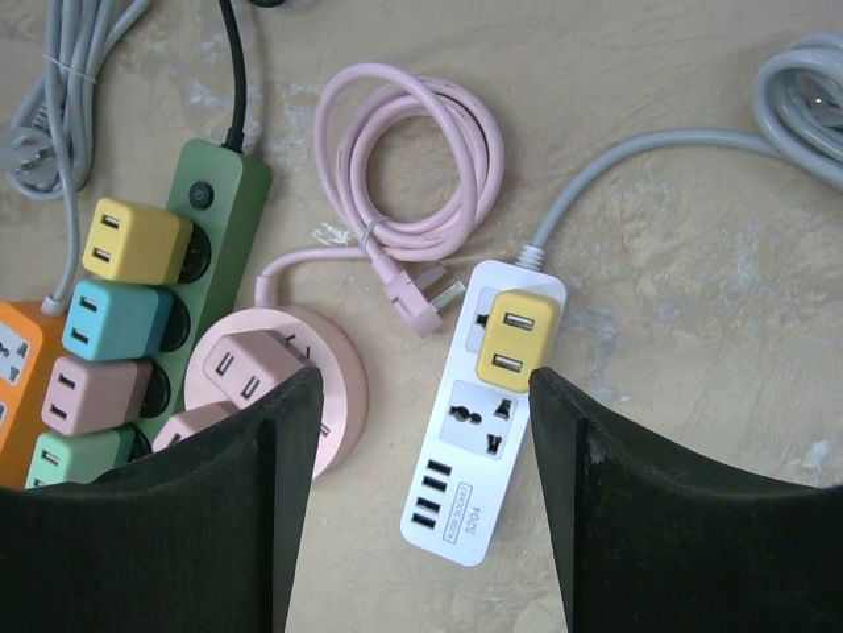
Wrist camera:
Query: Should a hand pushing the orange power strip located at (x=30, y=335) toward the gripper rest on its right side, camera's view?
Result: No.
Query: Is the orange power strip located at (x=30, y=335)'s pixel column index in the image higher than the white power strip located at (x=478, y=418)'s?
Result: No.
